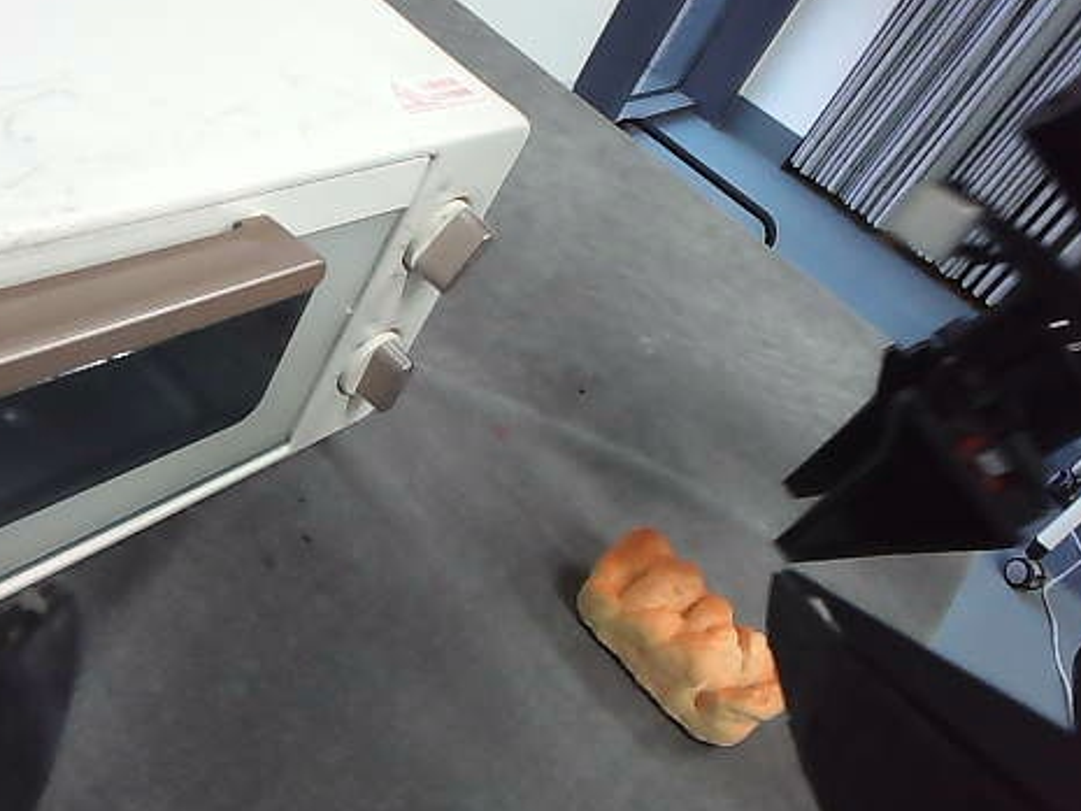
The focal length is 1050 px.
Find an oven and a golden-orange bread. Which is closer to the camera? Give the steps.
Oven: pixel (15, 98), depth ~ 28.1 cm
Golden-orange bread: pixel (684, 635), depth ~ 47.5 cm
Depths: 28.1 < 47.5
Closer: oven
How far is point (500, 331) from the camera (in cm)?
66.7
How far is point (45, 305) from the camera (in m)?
0.25
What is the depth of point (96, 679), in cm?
39.0
